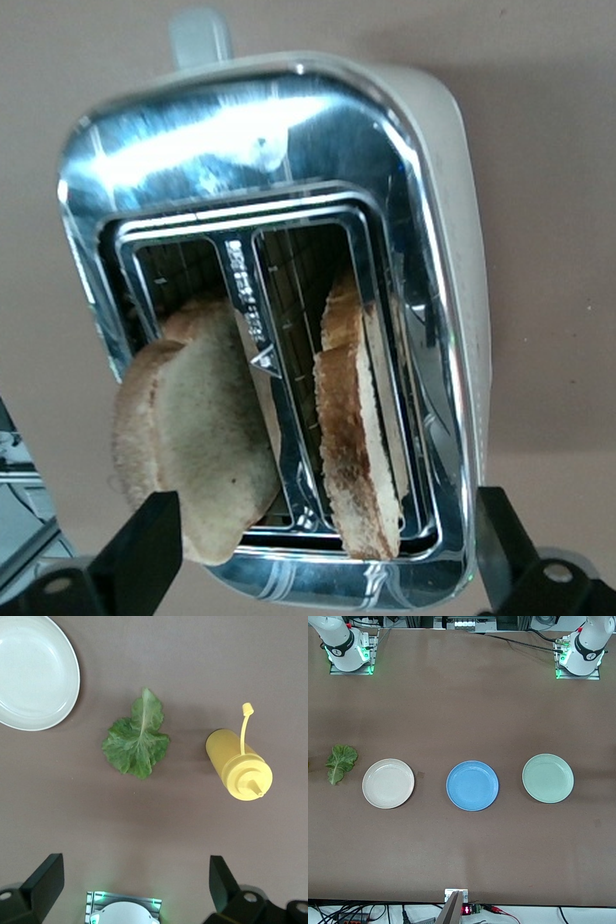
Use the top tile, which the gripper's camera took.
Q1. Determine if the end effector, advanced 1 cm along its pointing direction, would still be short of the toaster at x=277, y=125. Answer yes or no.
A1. yes

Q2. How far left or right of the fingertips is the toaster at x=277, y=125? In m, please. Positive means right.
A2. -0.018

